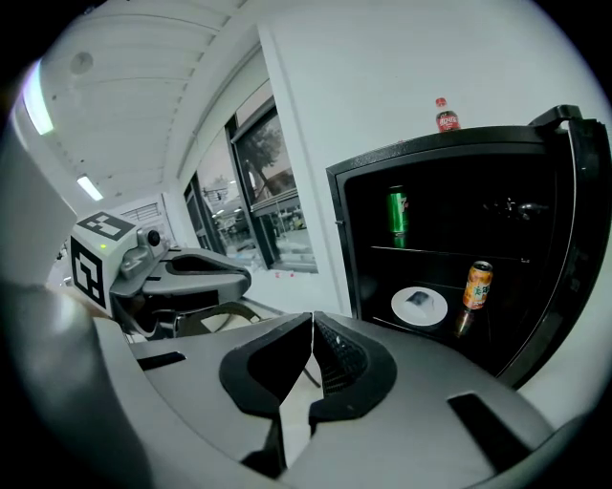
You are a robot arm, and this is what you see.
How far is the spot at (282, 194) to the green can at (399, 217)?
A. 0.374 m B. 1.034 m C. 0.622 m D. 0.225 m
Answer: B
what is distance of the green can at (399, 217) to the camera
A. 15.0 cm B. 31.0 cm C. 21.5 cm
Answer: B
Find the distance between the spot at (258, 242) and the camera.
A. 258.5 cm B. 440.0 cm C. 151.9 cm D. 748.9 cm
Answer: C
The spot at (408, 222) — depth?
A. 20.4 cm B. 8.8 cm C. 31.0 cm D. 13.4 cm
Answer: C
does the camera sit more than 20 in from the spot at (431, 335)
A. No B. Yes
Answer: A
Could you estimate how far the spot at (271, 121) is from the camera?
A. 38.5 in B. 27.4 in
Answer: A
